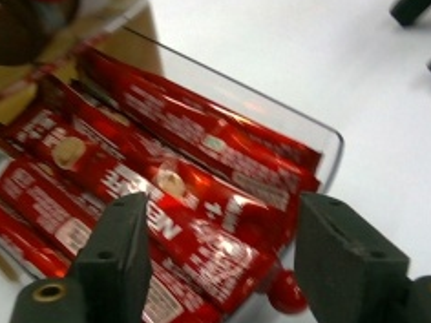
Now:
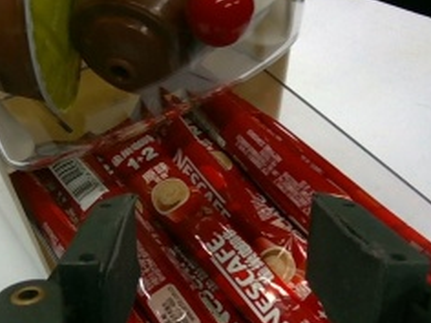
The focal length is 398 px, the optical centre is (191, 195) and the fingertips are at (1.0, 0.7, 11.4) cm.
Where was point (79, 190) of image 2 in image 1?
out of view
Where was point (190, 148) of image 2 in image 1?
[83, 111]
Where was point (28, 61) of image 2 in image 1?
out of view
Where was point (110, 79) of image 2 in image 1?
out of view
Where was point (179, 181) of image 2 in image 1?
[75, 138]
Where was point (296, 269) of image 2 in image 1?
[185, 185]
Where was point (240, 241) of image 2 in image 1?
[131, 173]
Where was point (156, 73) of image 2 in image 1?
[16, 40]
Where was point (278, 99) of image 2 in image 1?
[158, 58]
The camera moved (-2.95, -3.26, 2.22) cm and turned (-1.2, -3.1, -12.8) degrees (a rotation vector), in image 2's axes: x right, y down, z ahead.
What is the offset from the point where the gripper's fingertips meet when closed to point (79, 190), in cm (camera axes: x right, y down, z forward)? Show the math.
Same point in image 1: out of view, so can't triangulate
Depth by eye ~ 15.1 cm
Right of the camera = (x - centre x) * depth / focal length = (79 - 191) * 15.1 / 398 = -4.2 cm
Down from the camera = (y - centre y) * depth / focal length = (190 - 195) * 15.1 / 398 = -0.2 cm
From the fingertips = (right, down, depth) - fingertips = (-4.2, -0.2, 15.1) - (1.0, 0.7, 11.4) = (-5.2, -0.9, 3.7) cm
Is that point where the fingertips would close? no
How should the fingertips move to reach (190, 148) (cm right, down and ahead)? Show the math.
Same point in image 1: (83, 111)
Lens distortion: small
Corrected for the turn = (83, 111) rotated by (1.2, 3.1, 12.8) degrees = (127, 84)
Parallax in y = 84 - 148 = -64 px
Pixels from centre = 84 - 195 = -111 px
Depth = (focal length * move down - pixels from centre * move ahead) / parallax = (398 * (-3.26) - (-111) * 2.22) / (-64) = (-1297.48 - (-246.42)) / (-64) = -1051.06 / (-64) = 16.4 cm
Right of the camera = (x - centre x) * depth / focal length = (190 - 191) * 16.4 / 398 = 0.0 cm
Down from the camera = (y - centre y) * depth / focal length = (148 - 195) * 16.4 / 398 = -1.9 cm
From the fingertips = (right, down, depth) - fingertips = (0.0, -1.9, 16.4) - (1.0, 0.7, 11.4) = (-1.0, -2.6, 5.0) cm
Is that point where the fingertips would close? no
